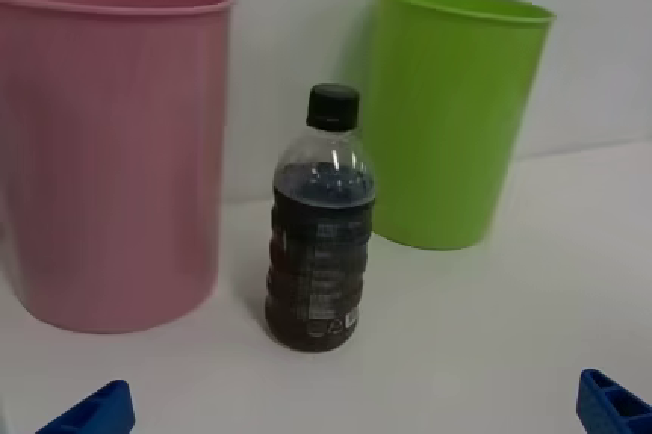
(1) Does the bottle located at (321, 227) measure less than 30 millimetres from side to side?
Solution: No.
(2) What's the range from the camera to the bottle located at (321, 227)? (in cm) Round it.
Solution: Looks like 37 centimetres.
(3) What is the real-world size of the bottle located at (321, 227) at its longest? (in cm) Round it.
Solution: Best guess, 19 centimetres.
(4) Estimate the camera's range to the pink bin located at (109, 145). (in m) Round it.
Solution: I'd say 0.35 metres.
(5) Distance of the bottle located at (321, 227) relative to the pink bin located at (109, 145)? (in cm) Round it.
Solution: Approximately 13 centimetres.
